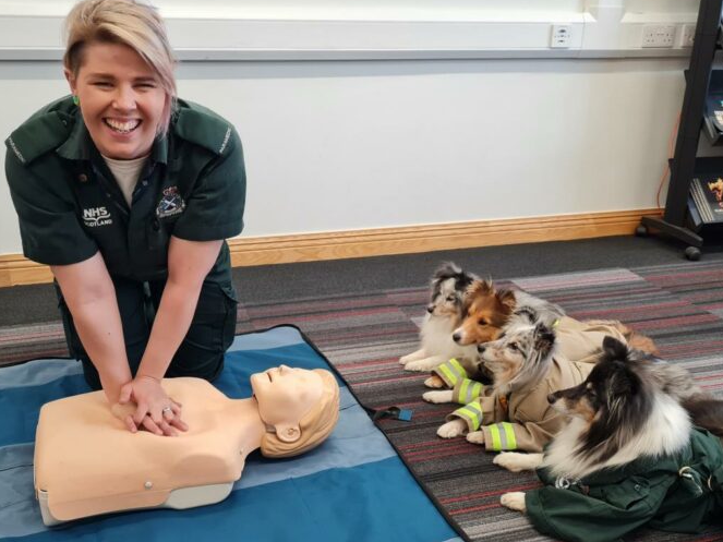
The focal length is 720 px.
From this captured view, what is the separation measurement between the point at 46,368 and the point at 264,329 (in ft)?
2.46

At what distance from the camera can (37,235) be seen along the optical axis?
1672 millimetres

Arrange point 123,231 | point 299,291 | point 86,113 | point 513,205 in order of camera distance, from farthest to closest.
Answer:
1. point 513,205
2. point 299,291
3. point 123,231
4. point 86,113

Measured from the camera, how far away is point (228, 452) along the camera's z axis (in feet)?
5.63

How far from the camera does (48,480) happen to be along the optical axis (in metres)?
1.59

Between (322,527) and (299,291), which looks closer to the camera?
(322,527)

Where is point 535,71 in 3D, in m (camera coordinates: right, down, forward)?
(0.86, -0.98, 3.55)

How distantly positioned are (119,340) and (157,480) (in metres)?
0.37

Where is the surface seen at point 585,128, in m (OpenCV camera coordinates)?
(1.15, -0.74, 3.72)

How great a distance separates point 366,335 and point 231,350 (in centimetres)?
56

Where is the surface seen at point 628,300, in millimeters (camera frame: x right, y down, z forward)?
(1166, 129, 3146)

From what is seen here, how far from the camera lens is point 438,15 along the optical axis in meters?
3.33

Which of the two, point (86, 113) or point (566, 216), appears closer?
point (86, 113)

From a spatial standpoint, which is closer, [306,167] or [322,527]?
[322,527]

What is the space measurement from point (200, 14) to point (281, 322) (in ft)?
4.40

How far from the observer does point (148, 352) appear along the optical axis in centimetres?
183

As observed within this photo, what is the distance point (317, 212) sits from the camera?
3.46m

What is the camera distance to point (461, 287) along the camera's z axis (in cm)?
234

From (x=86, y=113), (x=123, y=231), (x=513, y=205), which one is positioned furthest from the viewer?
(x=513, y=205)

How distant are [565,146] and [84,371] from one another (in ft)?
8.65

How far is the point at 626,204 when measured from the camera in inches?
156

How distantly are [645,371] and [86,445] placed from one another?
4.28ft

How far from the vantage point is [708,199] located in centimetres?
368
